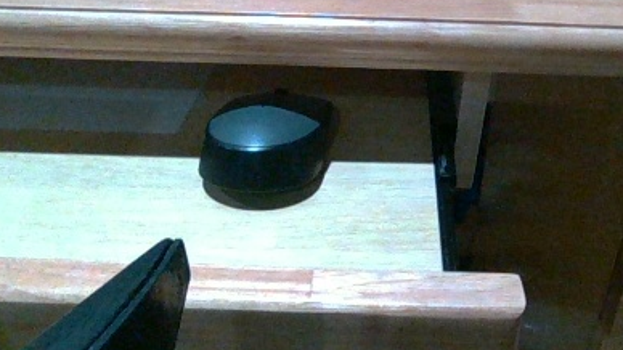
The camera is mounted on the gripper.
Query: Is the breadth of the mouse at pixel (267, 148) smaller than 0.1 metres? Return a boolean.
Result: true
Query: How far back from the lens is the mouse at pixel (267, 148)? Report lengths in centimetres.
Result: 29.6
